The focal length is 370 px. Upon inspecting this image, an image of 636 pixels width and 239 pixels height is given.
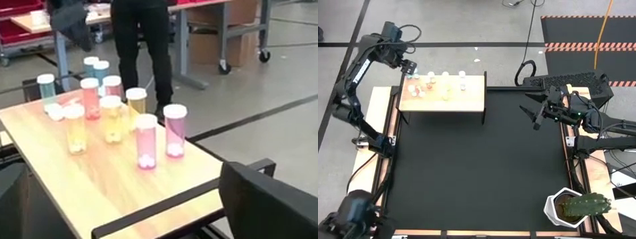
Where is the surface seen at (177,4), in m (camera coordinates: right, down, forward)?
(0.133, -0.915, 2.969)

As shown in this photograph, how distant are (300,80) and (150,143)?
335.8 cm

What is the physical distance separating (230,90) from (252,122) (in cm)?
60.9

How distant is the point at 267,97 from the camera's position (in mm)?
3200

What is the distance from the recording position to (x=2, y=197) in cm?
7.7

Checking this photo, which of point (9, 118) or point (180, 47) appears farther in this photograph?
point (180, 47)

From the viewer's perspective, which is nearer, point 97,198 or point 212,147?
point 97,198

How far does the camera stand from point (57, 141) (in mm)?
498

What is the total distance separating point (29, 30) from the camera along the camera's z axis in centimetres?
249.4

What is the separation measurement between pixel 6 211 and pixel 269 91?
3364 mm

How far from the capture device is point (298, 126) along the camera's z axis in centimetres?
272.8

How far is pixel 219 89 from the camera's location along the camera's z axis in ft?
11.086

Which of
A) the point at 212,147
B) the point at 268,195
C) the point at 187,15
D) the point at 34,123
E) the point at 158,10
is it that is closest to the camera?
the point at 268,195

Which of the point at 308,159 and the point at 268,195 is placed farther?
the point at 308,159

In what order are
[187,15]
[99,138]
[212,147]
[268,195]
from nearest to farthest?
[268,195], [99,138], [212,147], [187,15]

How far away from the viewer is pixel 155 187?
405 mm

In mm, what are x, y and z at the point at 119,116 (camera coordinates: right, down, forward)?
(-54, -4, 485)

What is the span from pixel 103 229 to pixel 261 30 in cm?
388.3

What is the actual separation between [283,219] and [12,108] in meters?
0.595

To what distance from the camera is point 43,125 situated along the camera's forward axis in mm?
543

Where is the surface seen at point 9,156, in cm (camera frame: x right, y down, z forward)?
(-30.2, 7.5, 70.2)

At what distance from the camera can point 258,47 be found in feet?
13.203

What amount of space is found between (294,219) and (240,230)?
23 mm
